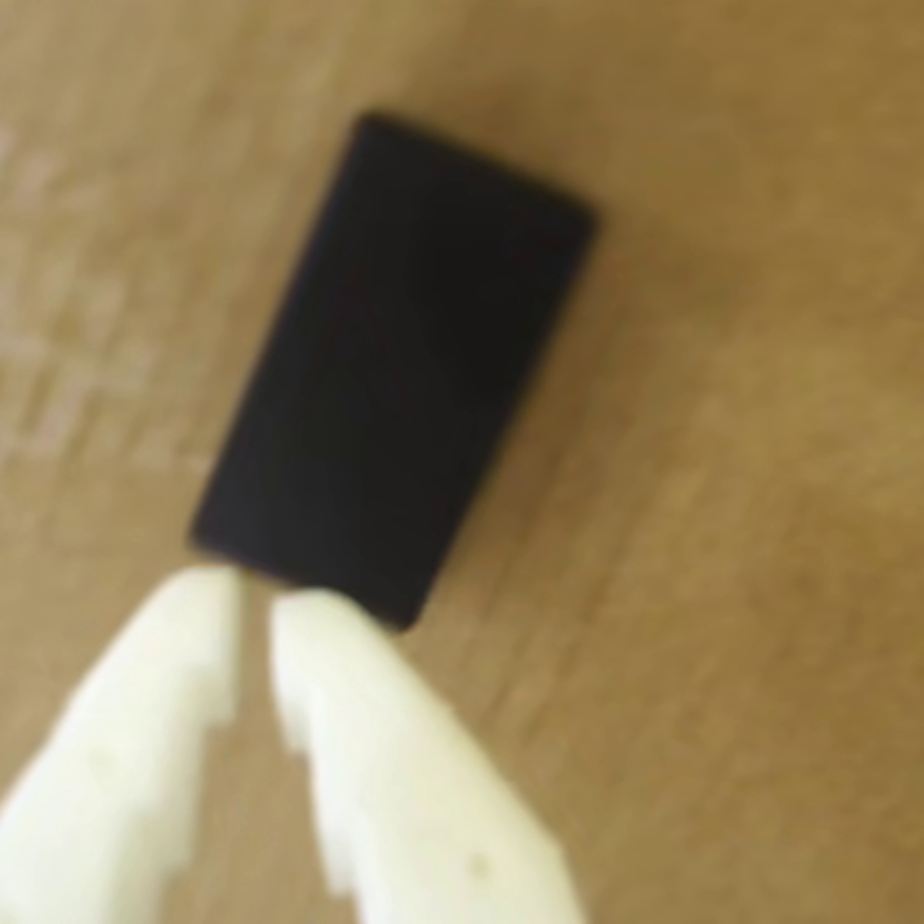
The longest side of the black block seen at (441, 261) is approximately 3.9cm.
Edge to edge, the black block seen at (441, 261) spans 2.0cm.
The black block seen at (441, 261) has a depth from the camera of 15.6cm.
